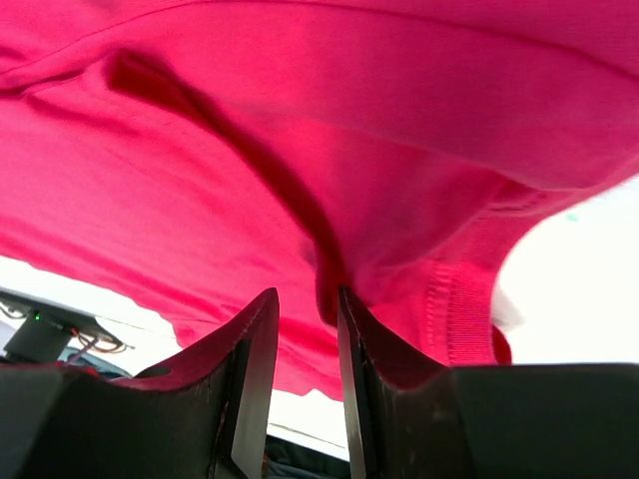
[request] Of the two upright gridlines in a rule-of-thirds overlay, which one, right or left, is more distant from the ribbed collar @ 464,309?
[reply] Left.
[request] Would a gripper nudging the ribbed collar @ 464,309 straight to the image's vertical midline push it right or left?
[reply] Left.
